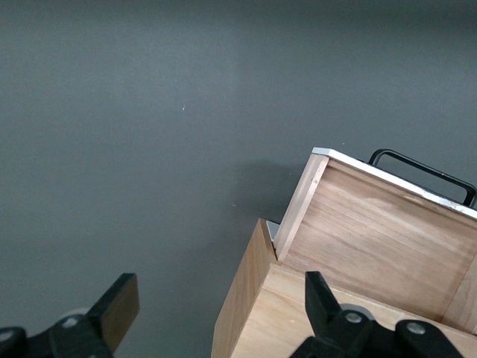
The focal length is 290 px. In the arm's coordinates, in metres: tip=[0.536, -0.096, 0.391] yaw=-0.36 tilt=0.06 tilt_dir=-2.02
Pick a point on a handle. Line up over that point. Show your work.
Handle: pixel (464, 186)
Where the gripper would land: (236, 184)
Gap right in the picture ≈ 0.320 m
Gap up in the picture ≈ 0.015 m
Picture right, in the arm's axes = (cos(yaw), sin(yaw)) = (cos(-0.36), sin(-0.36)) = (0.936, -0.352)
Picture up, in the arm's axes = (-sin(yaw), cos(yaw)) = (0.352, 0.936)
Move = gap right × picture right + gap up × picture up = 0.320 × (0.936, -0.352) + 0.015 × (0.352, 0.936) = (0.305, -0.099) m
New position = tip + move = (0.536, -0.096) + (0.305, -0.099) = (0.841, -0.195) m
Distance to move = √(0.305² + (-0.099)²) = 0.321 m
Already lined up (within 0.02 m)? 0.321 ≥ 0.02, so no
